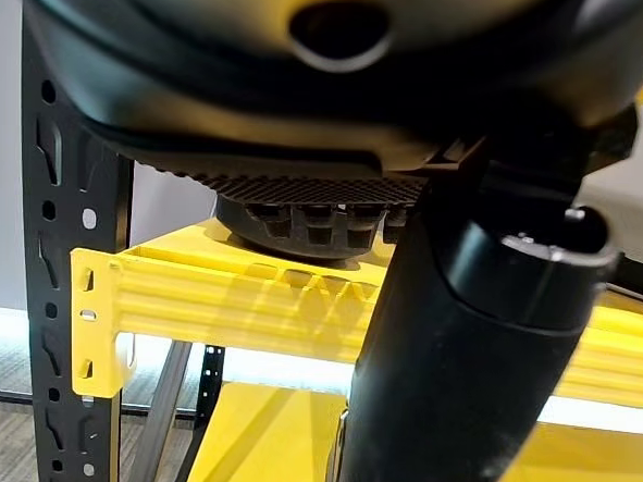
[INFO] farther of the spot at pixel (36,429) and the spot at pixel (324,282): spot at pixel (36,429)
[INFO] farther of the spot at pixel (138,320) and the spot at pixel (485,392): spot at pixel (138,320)
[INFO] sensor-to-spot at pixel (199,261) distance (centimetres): 21.7
